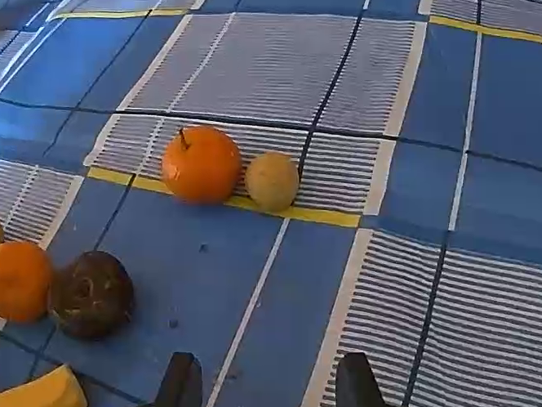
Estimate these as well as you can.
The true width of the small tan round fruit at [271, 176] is 2.6 centimeters.
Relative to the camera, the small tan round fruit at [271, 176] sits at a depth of 23.5 centimeters.
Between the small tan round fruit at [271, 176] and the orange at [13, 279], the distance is 13.6 centimeters.
